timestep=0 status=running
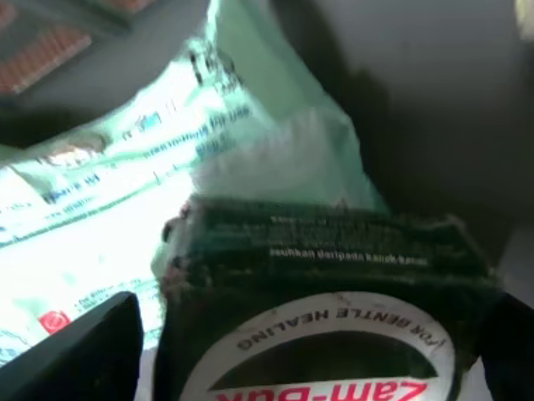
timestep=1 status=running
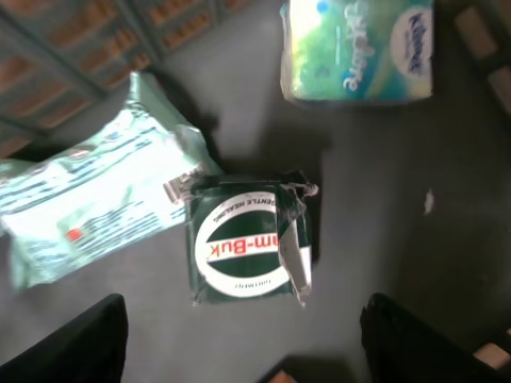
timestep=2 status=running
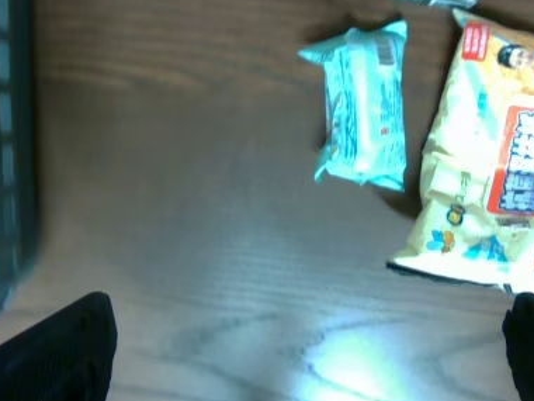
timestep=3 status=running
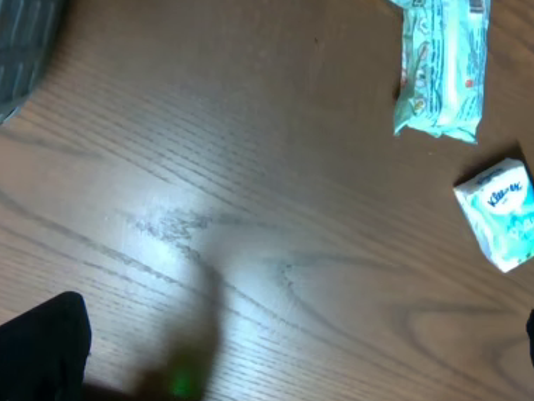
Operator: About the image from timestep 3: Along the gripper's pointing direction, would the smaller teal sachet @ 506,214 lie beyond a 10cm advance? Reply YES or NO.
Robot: YES
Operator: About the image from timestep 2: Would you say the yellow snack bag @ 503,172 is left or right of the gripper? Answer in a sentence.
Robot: With the gripper as reference, the yellow snack bag @ 503,172 sits to the right.
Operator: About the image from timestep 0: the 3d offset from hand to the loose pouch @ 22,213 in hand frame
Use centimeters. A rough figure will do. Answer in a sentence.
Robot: For the jaws to reach the loose pouch @ 22,213, they need to travel 6cm left, 2cm up and 1cm forward.
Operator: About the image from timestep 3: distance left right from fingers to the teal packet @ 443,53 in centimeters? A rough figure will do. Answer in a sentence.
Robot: The lateral shift required before the jaws line up with the teal packet @ 443,53 is 9cm right.
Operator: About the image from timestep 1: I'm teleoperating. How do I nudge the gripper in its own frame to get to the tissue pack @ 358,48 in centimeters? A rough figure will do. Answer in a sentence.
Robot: In gripper coordinates, the offset from the fingertips to the tissue pack @ 358,48 is 5cm right, 6cm up and 10cm forward.
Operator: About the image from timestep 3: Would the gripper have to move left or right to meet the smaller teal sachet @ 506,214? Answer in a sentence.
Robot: To grasp the smaller teal sachet @ 506,214, the jaws have to slide right.
